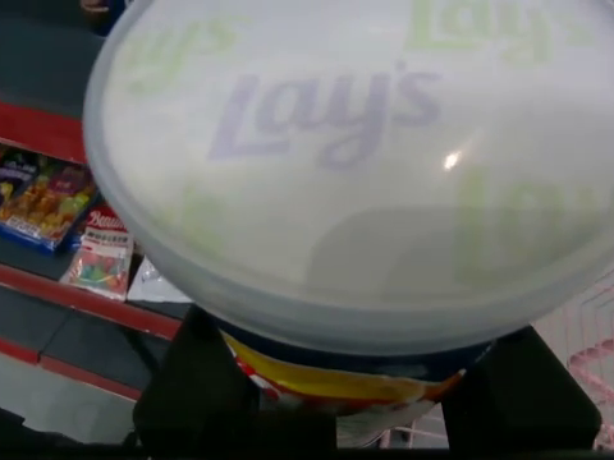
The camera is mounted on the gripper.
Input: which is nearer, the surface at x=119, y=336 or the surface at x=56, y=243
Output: the surface at x=56, y=243
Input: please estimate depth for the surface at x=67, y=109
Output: approx. 15.1 in
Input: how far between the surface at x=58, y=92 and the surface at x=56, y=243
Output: approx. 17.5 in
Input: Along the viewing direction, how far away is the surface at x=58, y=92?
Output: approx. 15.8 in
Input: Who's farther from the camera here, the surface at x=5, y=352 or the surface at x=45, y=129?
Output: the surface at x=5, y=352
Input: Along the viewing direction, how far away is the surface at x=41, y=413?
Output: approx. 41.3 in
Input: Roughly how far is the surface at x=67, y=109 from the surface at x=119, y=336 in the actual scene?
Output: approx. 33.4 in
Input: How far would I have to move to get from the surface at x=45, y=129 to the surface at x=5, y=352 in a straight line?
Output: approx. 39.5 in
